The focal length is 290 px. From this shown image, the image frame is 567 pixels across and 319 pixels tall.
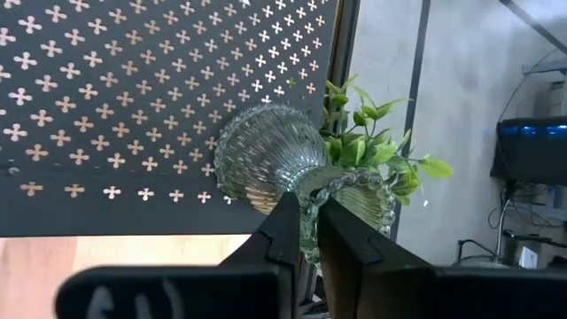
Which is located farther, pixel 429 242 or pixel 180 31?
pixel 429 242

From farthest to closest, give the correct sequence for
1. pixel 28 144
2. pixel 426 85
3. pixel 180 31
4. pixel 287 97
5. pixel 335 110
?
pixel 426 85, pixel 335 110, pixel 287 97, pixel 180 31, pixel 28 144

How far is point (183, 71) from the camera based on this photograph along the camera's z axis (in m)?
0.159

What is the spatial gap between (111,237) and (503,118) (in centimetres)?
282.4

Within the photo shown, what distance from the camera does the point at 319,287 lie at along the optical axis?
0.372m

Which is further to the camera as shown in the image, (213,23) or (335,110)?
(335,110)

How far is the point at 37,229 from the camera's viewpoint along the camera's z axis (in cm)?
13.3

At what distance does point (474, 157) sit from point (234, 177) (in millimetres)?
2401

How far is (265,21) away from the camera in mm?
180

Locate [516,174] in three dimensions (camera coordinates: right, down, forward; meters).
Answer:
(1.872, 0.112, 2.281)

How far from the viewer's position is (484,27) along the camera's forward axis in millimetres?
2025

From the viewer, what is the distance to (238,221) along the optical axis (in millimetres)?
183

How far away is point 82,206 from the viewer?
141mm

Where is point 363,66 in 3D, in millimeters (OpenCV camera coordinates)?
(425, -495, 1507)

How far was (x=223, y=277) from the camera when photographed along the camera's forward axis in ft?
0.109

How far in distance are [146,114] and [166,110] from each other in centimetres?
1.0

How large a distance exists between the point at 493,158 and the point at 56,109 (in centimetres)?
273.2

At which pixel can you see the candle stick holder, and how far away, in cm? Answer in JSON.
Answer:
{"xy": [292, 173], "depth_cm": 14.6}
